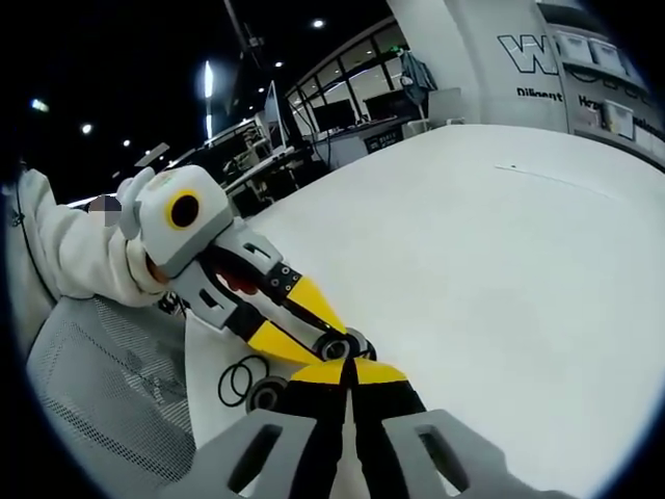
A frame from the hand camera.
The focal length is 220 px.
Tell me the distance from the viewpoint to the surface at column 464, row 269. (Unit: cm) 17.1 cm
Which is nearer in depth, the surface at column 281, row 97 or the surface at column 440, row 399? the surface at column 440, row 399
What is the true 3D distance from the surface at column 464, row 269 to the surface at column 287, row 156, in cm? 62.9 cm
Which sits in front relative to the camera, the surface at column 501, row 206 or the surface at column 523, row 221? the surface at column 523, row 221
